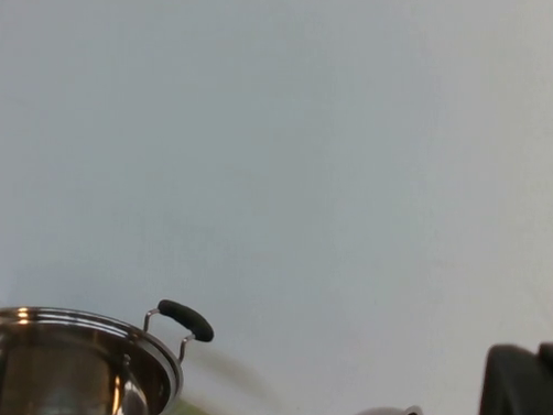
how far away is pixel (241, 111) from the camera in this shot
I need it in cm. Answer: Approximately 67.4 cm.
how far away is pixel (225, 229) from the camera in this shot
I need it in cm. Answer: Approximately 70.9 cm.
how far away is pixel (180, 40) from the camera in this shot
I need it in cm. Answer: Approximately 70.1 cm.
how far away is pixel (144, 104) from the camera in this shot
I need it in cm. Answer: Approximately 74.2 cm.
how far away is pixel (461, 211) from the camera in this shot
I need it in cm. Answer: Approximately 57.0 cm.
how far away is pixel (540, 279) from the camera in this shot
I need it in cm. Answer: Approximately 54.4 cm.
